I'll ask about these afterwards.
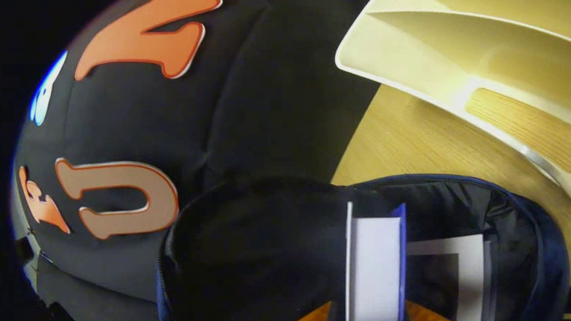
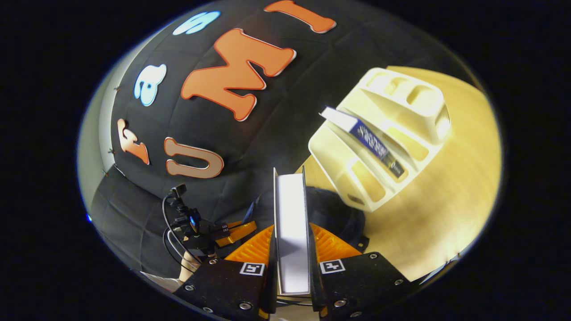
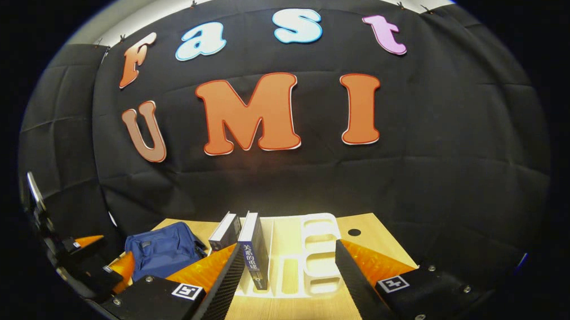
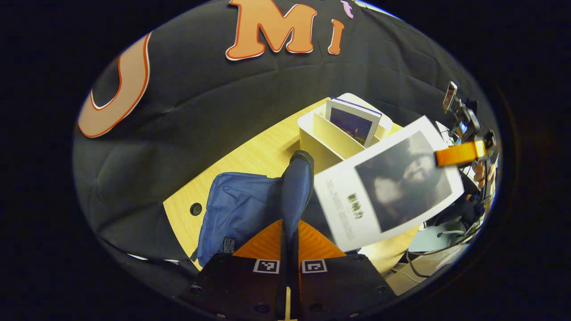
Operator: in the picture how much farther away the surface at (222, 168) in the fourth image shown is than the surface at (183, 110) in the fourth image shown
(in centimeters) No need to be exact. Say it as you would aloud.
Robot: twenty-seven centimetres
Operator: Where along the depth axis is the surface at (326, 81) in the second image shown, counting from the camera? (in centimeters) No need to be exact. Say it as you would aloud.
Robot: forty-five centimetres
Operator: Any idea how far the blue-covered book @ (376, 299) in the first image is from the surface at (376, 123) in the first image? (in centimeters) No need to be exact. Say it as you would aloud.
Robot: forty-one centimetres
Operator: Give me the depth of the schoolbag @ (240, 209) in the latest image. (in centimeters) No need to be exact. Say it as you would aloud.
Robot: thirty-three centimetres
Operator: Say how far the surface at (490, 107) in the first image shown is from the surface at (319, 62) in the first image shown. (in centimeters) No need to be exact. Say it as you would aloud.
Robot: thirty-one centimetres
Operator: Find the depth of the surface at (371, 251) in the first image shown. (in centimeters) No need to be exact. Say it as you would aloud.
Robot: eleven centimetres
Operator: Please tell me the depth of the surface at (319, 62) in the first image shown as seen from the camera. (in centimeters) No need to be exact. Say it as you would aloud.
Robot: forty-one centimetres
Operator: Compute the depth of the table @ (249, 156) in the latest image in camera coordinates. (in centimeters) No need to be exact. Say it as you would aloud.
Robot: fifty-nine centimetres
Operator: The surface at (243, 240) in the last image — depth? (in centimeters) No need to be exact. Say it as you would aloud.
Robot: twenty-eight centimetres
